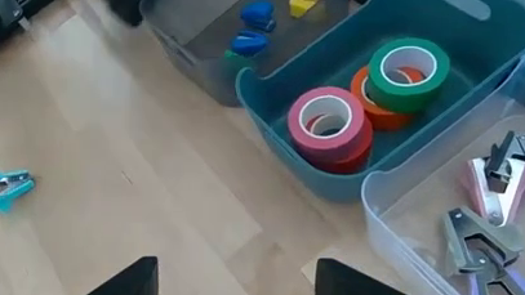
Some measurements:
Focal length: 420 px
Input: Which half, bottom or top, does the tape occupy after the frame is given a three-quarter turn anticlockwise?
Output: Bottom.
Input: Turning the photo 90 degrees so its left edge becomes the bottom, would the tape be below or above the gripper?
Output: Above.
